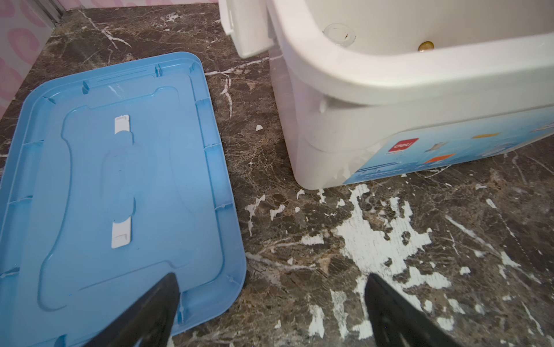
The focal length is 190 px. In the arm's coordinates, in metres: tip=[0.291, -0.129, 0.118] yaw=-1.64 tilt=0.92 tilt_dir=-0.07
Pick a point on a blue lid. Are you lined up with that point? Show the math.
Blue lid: at (120, 180)
Spot straight below the gripper: (267, 280)
Error right in the picture: about -0.176 m
Error up in the picture: about 0.101 m
Picture right, in the arm's axes = (cos(yaw), sin(yaw)) = (cos(-1.64), sin(-1.64)) = (-0.069, -0.998)
Picture up, in the arm's axes = (-sin(yaw), cos(yaw)) = (0.998, -0.069)
Move = error right * picture right + error up * picture up = -0.176 * (-0.069, -0.998) + 0.101 * (0.998, -0.069) = (0.113, 0.169) m
Goal = tip + move = (0.291, -0.129) + (0.113, 0.169) = (0.404, 0.040) m
Length of the move = sqrt(0.113^2 + 0.169^2) = 0.203 m
Lined up (within 0.02 m)? 0.203 >= 0.02, so no
